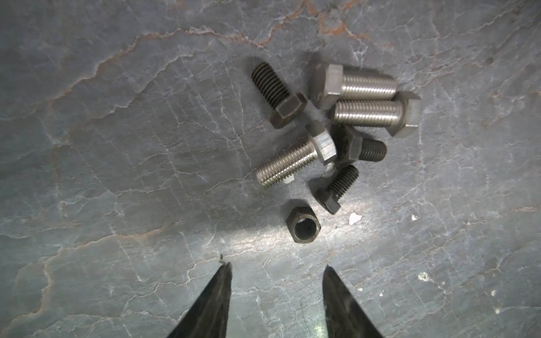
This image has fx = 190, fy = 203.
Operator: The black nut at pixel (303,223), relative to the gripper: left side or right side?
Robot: right
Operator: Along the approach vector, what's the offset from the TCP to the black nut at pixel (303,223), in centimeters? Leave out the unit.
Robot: 3.6
